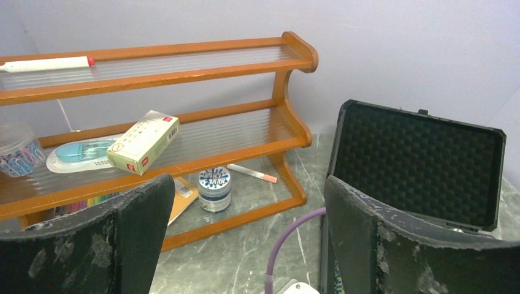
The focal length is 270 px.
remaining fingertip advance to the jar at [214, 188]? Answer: around 163 millimetres
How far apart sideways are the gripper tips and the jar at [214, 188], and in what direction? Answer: left: 76 millimetres
